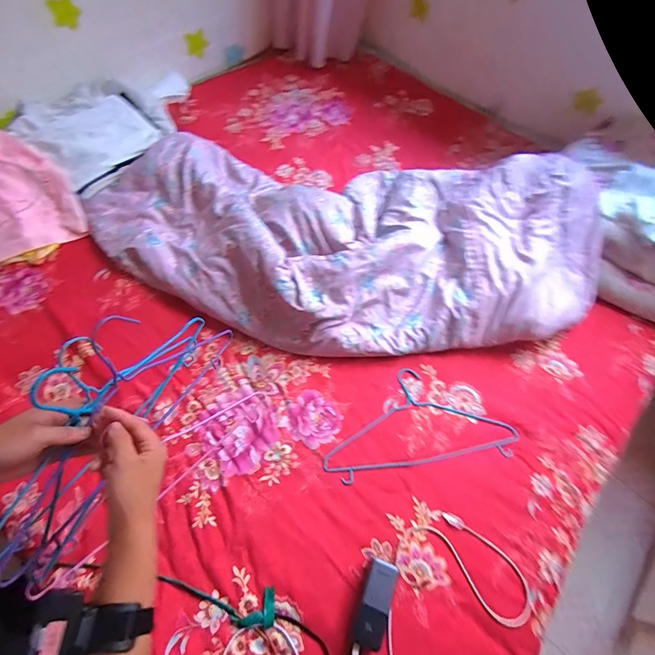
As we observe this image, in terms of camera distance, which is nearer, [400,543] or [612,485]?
[400,543]

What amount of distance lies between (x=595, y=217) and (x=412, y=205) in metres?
0.499

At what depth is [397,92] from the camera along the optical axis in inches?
56.63

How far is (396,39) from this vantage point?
1.470 metres

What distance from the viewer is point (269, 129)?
1.326m

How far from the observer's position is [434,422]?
2.794 feet

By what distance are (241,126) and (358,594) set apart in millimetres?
1397

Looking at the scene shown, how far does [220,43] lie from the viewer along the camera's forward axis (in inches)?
55.66

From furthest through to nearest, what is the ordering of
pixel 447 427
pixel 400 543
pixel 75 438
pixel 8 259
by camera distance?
pixel 8 259
pixel 447 427
pixel 400 543
pixel 75 438

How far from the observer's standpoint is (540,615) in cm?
66.8

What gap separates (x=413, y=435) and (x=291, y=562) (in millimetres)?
355

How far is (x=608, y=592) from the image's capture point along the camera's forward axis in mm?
1154

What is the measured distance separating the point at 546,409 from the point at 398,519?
0.433 m

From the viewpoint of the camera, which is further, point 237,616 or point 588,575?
point 588,575

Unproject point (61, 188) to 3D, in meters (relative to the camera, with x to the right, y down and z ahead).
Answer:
(-0.732, -0.381, 1.026)

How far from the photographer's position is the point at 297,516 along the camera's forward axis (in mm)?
747

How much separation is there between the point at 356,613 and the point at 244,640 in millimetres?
196

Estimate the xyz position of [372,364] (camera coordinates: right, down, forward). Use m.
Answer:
(0.113, 0.093, 0.925)

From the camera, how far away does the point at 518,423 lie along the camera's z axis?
2.809 ft

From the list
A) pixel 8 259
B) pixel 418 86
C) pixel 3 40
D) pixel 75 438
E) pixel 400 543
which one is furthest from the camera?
pixel 418 86

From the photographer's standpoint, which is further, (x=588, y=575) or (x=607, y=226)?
(x=588, y=575)

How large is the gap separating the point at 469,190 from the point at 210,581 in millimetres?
1144

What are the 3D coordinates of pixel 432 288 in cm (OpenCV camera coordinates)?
(27.3, -10.2, 96.7)
